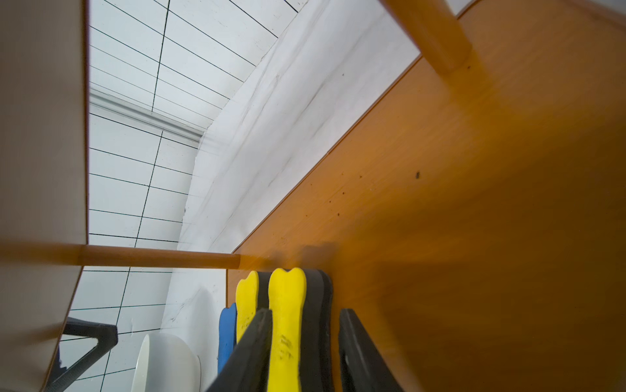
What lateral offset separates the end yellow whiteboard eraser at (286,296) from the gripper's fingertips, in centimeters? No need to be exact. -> left 1 centimeter
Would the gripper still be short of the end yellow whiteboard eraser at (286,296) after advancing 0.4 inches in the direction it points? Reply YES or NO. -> YES
